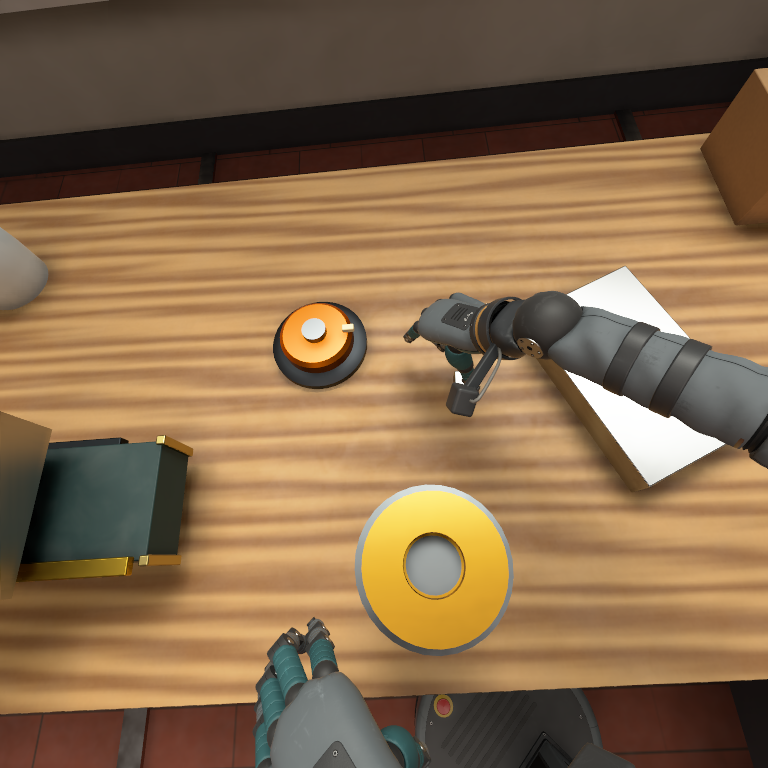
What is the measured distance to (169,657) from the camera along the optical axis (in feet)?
1.80

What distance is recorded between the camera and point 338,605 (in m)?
0.56

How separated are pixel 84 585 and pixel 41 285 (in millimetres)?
530

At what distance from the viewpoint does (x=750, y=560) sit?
1.780ft

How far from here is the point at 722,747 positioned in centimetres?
117.4

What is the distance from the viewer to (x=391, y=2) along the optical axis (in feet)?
5.32

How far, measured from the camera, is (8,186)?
217.8 centimetres

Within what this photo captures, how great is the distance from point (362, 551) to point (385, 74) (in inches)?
82.50

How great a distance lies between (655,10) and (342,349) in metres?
2.08

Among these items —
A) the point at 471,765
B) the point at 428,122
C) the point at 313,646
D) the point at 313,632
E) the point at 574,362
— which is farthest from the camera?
the point at 428,122

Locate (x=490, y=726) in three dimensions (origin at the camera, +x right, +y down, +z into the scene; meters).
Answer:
(0.257, 0.828, 1.049)

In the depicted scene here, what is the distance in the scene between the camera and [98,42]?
168.8cm

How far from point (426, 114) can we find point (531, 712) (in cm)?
227.1

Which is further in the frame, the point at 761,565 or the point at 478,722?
the point at 478,722

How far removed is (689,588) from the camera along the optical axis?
21.10 inches

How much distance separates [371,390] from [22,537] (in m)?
0.45

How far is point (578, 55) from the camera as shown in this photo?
1.83m

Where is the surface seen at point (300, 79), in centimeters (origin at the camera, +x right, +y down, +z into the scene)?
(-35.8, -130.5, 186.0)

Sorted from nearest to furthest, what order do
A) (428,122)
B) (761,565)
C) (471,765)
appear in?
(761,565) → (471,765) → (428,122)

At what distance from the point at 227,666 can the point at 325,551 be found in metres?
0.18

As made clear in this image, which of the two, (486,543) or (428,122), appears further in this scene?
(428,122)

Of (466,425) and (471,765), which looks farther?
(471,765)

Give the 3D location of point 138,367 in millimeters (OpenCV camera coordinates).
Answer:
(-400, -27, 707)
